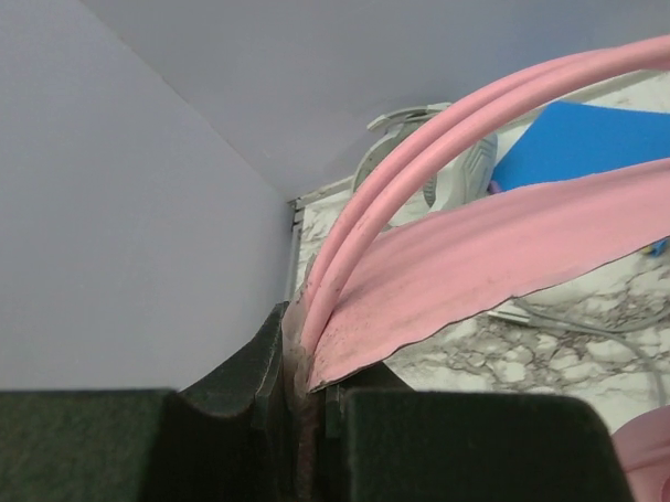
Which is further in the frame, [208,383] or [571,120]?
[571,120]

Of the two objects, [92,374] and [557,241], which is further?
[92,374]

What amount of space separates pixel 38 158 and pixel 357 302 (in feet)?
1.52

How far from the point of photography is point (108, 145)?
0.51 m

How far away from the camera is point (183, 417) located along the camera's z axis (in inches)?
1.42

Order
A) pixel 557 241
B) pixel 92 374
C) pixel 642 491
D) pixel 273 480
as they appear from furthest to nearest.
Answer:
pixel 92 374, pixel 642 491, pixel 557 241, pixel 273 480

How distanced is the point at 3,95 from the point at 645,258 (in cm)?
65.6

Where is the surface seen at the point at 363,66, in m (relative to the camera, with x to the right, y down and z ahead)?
(0.039, -0.248, 0.585)

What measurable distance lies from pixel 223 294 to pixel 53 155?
0.26 m

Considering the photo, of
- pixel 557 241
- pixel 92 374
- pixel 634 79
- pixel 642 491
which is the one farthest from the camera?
pixel 634 79

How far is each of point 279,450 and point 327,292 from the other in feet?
0.13

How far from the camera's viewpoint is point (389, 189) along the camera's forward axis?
0.314ft

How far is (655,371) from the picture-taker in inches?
14.85

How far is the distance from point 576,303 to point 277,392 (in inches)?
17.69

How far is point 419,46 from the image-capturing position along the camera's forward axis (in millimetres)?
558

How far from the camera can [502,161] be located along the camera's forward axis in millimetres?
585

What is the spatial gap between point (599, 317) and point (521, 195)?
1.283ft

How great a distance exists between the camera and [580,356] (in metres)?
0.41

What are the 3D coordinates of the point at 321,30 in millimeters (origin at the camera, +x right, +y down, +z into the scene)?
(-17, -278, 547)

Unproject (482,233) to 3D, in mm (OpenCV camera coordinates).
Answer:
(34, -4, 99)

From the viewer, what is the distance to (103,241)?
1.538ft

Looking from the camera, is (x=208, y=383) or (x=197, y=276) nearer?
(x=208, y=383)

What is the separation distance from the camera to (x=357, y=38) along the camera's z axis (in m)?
0.55
